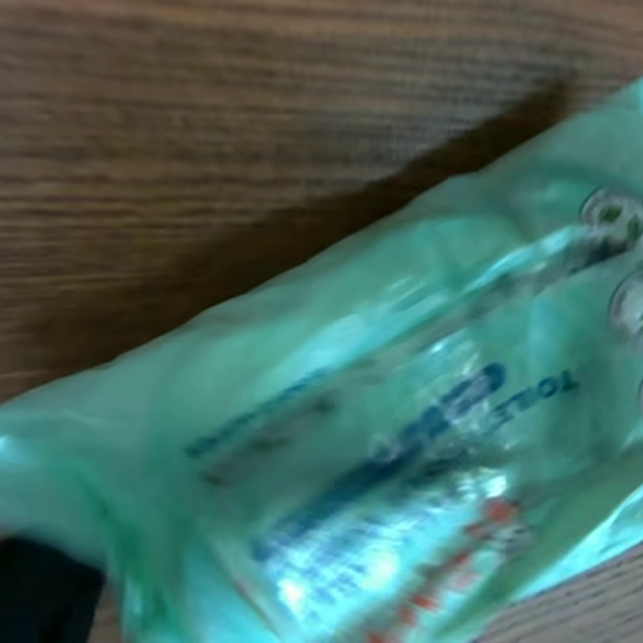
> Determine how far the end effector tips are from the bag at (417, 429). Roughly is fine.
0.02 m
